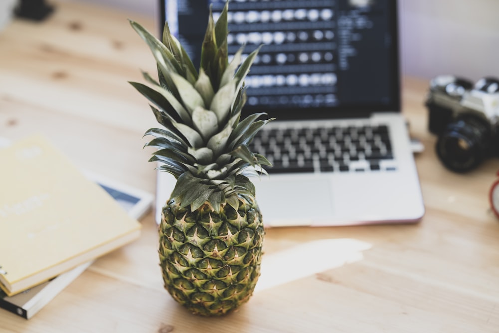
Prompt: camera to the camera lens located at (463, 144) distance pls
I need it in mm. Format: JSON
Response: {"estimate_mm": 1103}

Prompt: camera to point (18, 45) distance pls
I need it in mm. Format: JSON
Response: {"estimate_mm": 1322}

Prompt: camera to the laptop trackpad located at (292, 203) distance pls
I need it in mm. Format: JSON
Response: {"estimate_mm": 1060}

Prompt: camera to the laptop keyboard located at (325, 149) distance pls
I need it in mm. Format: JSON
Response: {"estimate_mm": 1111}

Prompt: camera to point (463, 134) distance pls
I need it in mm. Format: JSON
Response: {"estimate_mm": 1086}

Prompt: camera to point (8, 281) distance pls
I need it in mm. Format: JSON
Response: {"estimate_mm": 940}

